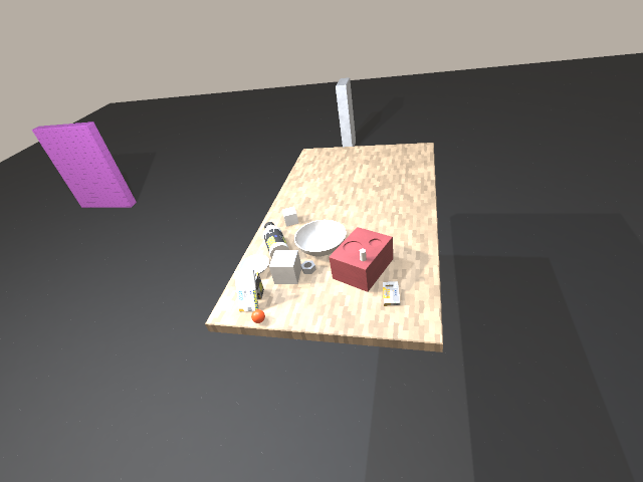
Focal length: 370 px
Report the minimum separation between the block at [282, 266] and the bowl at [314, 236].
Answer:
21mm
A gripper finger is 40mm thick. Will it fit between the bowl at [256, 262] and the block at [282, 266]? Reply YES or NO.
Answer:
NO
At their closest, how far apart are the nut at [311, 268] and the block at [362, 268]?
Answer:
55mm
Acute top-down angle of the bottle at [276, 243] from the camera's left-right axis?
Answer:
71°
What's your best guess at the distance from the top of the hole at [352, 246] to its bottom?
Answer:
3mm
